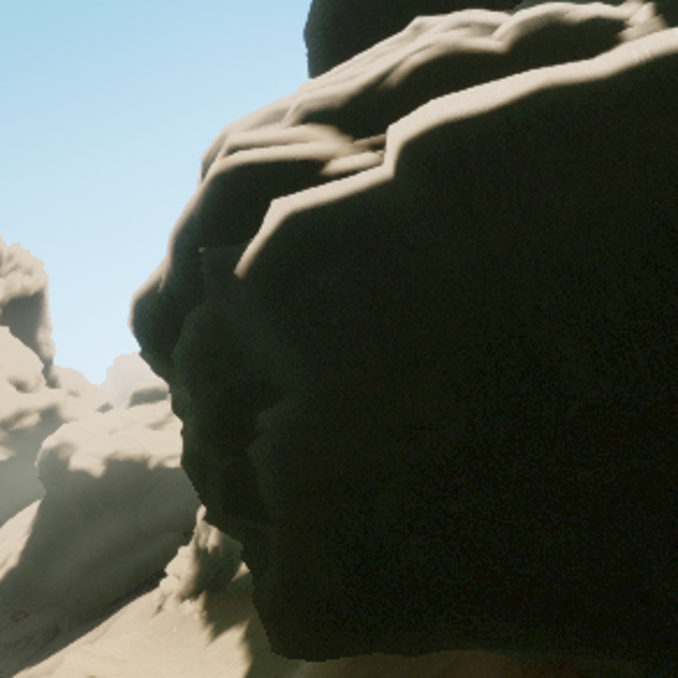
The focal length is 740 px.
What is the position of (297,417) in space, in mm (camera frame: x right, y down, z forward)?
(-349, 765, 7754)

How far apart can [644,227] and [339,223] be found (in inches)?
121

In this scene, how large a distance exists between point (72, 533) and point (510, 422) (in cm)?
5301

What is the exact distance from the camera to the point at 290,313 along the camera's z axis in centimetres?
763

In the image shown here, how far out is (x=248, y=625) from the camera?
32.5 metres

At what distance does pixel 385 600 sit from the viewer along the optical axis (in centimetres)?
865

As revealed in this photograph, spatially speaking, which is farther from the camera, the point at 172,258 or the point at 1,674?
the point at 1,674

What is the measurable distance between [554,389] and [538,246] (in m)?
1.38

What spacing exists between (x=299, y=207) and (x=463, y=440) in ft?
9.50

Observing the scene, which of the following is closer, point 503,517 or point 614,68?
point 614,68

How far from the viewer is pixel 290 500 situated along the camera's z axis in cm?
821

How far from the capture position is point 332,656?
10668 millimetres

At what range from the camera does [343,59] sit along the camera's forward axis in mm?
26013

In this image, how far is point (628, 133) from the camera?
555 cm

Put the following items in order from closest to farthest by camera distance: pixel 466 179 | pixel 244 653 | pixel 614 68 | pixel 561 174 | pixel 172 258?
1. pixel 614 68
2. pixel 561 174
3. pixel 466 179
4. pixel 172 258
5. pixel 244 653

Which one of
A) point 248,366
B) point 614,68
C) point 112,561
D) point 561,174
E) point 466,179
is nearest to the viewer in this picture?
point 614,68

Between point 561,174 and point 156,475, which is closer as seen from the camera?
point 561,174

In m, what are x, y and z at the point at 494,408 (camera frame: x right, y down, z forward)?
(1.51, 0.66, 7.00)

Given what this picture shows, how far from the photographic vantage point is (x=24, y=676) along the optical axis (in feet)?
150

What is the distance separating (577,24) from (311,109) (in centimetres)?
358

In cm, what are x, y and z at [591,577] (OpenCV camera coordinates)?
(260, 244, 737)

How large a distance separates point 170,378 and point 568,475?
748 centimetres

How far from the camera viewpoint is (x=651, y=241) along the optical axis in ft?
19.9
